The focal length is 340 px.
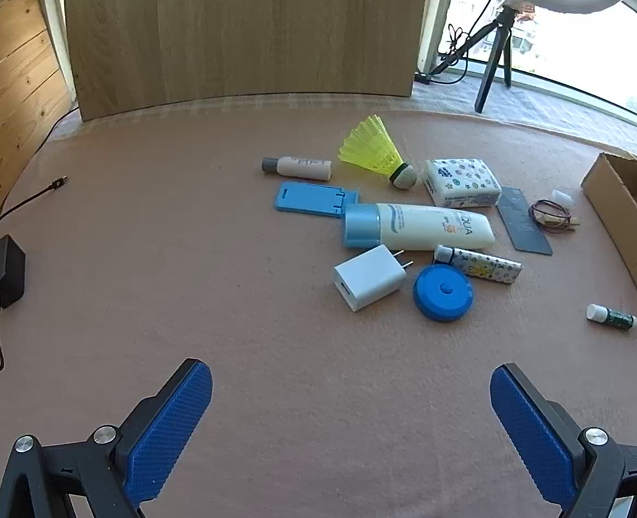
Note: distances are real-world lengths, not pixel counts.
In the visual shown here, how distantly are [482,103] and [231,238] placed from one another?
434 mm

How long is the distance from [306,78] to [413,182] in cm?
24.6

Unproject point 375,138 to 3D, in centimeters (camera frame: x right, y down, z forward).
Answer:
(5.5, -12.1, 32.0)

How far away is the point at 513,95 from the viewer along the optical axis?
0.525 metres

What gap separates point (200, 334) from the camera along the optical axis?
24.5 centimetres

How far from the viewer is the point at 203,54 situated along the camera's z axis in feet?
1.320

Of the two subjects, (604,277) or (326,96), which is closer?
(604,277)

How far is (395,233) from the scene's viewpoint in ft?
0.897

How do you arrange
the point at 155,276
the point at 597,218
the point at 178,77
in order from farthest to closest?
the point at 178,77, the point at 597,218, the point at 155,276

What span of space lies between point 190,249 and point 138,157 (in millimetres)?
183

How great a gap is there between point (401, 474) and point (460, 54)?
60.3 centimetres

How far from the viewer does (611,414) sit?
192 mm

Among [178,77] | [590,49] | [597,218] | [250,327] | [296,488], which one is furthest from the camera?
[590,49]

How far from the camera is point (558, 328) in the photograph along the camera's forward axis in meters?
0.247

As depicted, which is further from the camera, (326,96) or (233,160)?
(326,96)

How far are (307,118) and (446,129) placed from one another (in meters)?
0.189

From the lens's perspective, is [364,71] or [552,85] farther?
[552,85]

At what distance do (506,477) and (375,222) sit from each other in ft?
0.749

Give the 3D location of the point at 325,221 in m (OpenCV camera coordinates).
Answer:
(0.007, -0.035, 0.312)

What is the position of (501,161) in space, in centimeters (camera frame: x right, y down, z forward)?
(23.6, -13.0, 38.2)

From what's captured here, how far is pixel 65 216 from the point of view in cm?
31.5

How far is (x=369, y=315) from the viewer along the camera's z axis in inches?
10.13

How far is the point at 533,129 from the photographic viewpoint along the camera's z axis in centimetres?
44.3
